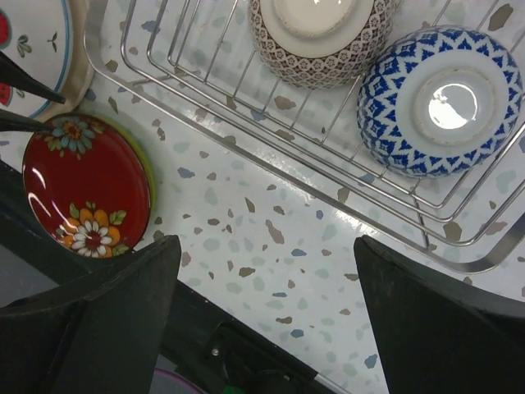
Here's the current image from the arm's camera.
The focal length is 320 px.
Q1. Determine whether the round red floral plate seen at (86, 184) is within 10 cm of the end-effector fingertips.
A1. No.

